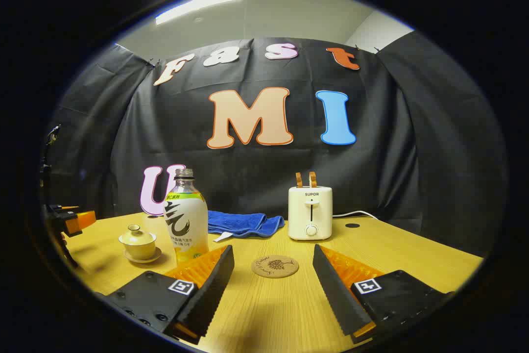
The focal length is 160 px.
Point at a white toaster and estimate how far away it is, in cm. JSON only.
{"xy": [310, 201], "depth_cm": 39.7}
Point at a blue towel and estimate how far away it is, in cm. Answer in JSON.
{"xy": [243, 224], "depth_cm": 53.8}
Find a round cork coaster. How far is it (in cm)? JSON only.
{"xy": [273, 266], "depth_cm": 27.3}
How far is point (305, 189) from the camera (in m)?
0.422
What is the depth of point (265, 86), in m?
0.617
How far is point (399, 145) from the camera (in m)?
0.610
